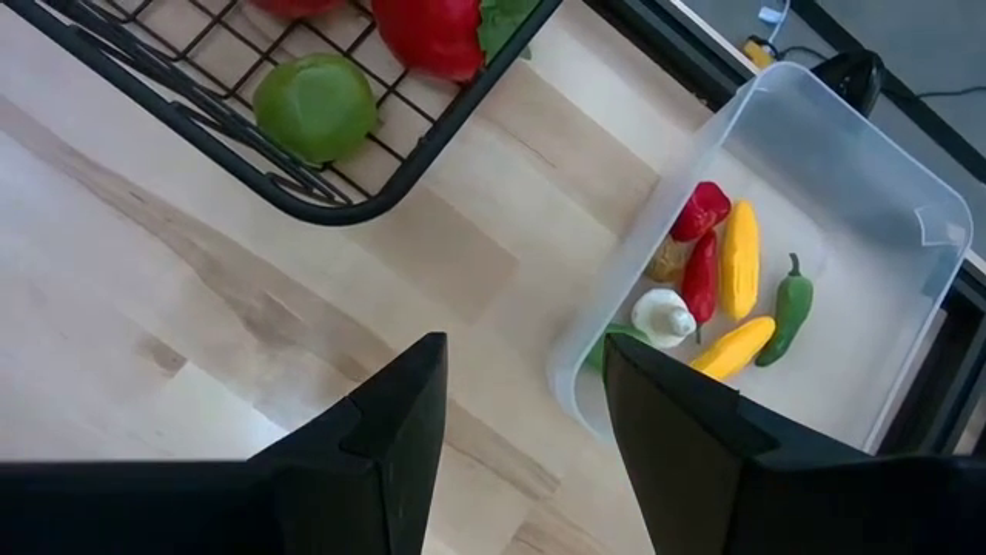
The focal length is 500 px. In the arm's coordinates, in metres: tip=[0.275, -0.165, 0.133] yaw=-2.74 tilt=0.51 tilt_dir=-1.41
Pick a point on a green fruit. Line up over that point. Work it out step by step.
Green fruit: pixel (313, 97)
Spot straight below the gripper: (473, 349)
Gap right in the image ≈ -0.071 m
Gap up in the image ≈ 0.104 m
Image right, in the arm's axes = (cos(yaw), sin(yaw)) = (cos(-2.74), sin(-2.74)) = (-0.920, -0.391)
Image up, in the arm's axes = (-sin(yaw), cos(yaw)) = (0.391, -0.920)
Move = gap right × image right + gap up × image up = -0.071 × (-0.920, -0.391) + 0.104 × (0.391, -0.920) = (0.106, -0.068) m
New position = tip + move = (0.275, -0.165) + (0.106, -0.068) = (0.381, -0.233) m
Length of the move = √(0.106² + (-0.068)²) = 0.126 m
Lined up to begin with (within 0.02 m)? 0.126 ≥ 0.02, so no
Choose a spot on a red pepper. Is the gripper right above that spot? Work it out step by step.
Red pepper: pixel (706, 208)
Spot straight below the gripper: (473, 349)
Gap right in the image ≈ 0.117 m
Gap up in the image ≈ 0.070 m
Image right, in the arm's axes = (cos(yaw), sin(yaw)) = (cos(-2.74), sin(-2.74)) = (-0.920, -0.391)
Image up, in the arm's axes = (-sin(yaw), cos(yaw)) = (0.391, -0.920)
Move = gap right × image right + gap up × image up = 0.117 × (-0.920, -0.391) + 0.070 × (0.391, -0.920) = (-0.080, -0.110) m
New position = tip + move = (0.275, -0.165) + (-0.080, -0.110) = (0.195, -0.275) m
Length of the move = √((-0.080)² + (-0.110)²) = 0.136 m
Lined up (within 0.02 m)? 0.136 ≥ 0.02, so no
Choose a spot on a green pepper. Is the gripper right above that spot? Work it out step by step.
Green pepper: pixel (795, 290)
Spot straight below the gripper: (473, 349)
Gap right in the image ≈ 0.174 m
Gap up in the image ≈ 0.031 m
Image right, in the arm's axes = (cos(yaw), sin(yaw)) = (cos(-2.74), sin(-2.74)) = (-0.920, -0.391)
Image up, in the arm's axes = (-sin(yaw), cos(yaw)) = (0.391, -0.920)
Move = gap right × image right + gap up × image up = 0.174 × (-0.920, -0.391) + 0.031 × (0.391, -0.920) = (-0.148, -0.097) m
New position = tip + move = (0.275, -0.165) + (-0.148, -0.097) = (0.127, -0.262) m
Length of the move = √((-0.148)² + (-0.097)²) = 0.177 m
Lined up (within 0.02 m)? 0.177 ≥ 0.02, so no
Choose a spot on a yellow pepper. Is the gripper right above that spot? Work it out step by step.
Yellow pepper: pixel (741, 245)
Spot straight below the gripper: (473, 349)
Gap right in the image ≈ 0.141 m
Gap up in the image ≈ 0.053 m
Image right, in the arm's axes = (cos(yaw), sin(yaw)) = (cos(-2.74), sin(-2.74)) = (-0.920, -0.391)
Image up, in the arm's axes = (-sin(yaw), cos(yaw)) = (0.391, -0.920)
Move = gap right × image right + gap up × image up = 0.141 × (-0.920, -0.391) + 0.053 × (0.391, -0.920) = (-0.109, -0.104) m
New position = tip + move = (0.275, -0.165) + (-0.109, -0.104) = (0.166, -0.269) m
Length of the move = √((-0.109)² + (-0.104)²) = 0.151 m
Lined up (within 0.02 m)? 0.151 ≥ 0.02, so no
